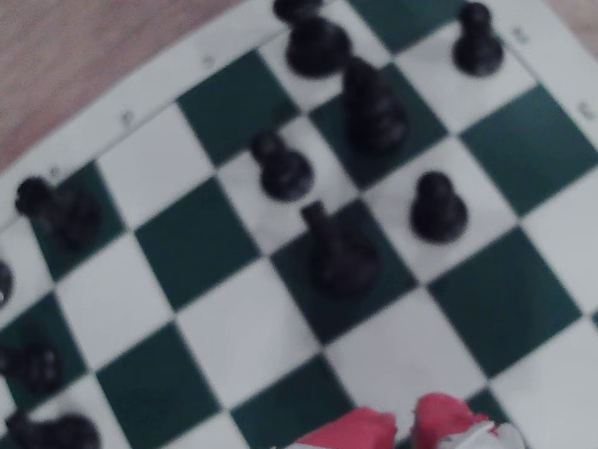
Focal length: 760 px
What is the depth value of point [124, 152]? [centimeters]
Looks like 27.0cm.
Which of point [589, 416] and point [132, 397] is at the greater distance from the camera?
I'd go with point [132, 397].
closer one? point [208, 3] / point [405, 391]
I'd say point [405, 391].
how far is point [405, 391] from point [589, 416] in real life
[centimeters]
The distance is about 5.7cm.
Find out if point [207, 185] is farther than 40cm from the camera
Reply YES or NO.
NO
